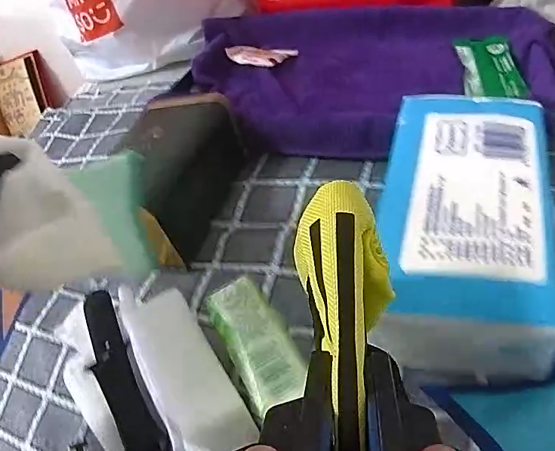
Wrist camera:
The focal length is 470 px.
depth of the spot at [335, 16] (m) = 0.466
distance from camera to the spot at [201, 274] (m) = 0.301
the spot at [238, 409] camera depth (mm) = 182
